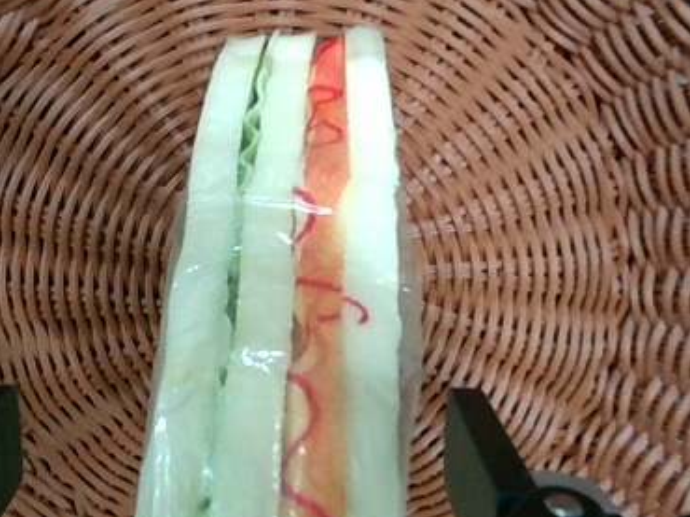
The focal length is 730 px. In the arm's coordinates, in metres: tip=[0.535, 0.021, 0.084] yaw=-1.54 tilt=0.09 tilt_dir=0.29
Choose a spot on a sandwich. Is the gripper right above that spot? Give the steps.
Sandwich: at (293, 323)
Spot straight below the gripper: (238, 398)
Gap right in the picture ≈ 0.013 m
Gap up in the picture ≈ 0.021 m
Picture right, in the arm's axes = (cos(yaw), sin(yaw)) = (cos(-1.54), sin(-1.54)) = (0.031, -1.000)
Picture up, in the arm's axes = (-sin(yaw), cos(yaw)) = (1.000, 0.031)
Move = gap right · picture right + gap up · picture up = 0.013 · (0.031, -1.000) + 0.021 · (1.000, 0.031) = (0.021, -0.012) m
Target = tip + move = (0.535, 0.021) + (0.021, -0.012) = (0.556, 0.009) m
Distance to move = √(0.021² + (-0.012)²) = 0.024 m
Lined up (within 0.02 m)? 0.024 ≥ 0.02, so no
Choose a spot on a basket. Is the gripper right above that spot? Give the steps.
Basket: at (588, 81)
Spot straight below the gripper: (238, 398)
Gap right in the picture ≈ 0.103 m
Gap up in the picture ≈ 0.073 m
Picture right, in the arm's axes = (cos(yaw), sin(yaw)) = (cos(-1.54), sin(-1.54)) = (0.031, -1.000)
Picture up, in the arm's axes = (-sin(yaw), cos(yaw)) = (1.000, 0.031)
Move = gap right · picture right + gap up · picture up = 0.103 · (0.031, -1.000) + 0.073 · (1.000, 0.031) = (0.076, -0.101) m
Target = tip + move = (0.535, 0.021) + (0.076, -0.101) = (0.611, -0.080) m
Distance to move = √(0.076² + (-0.101)²) = 0.126 m
Lined up (within 0.02 m)? 0.126 ≥ 0.02, so no
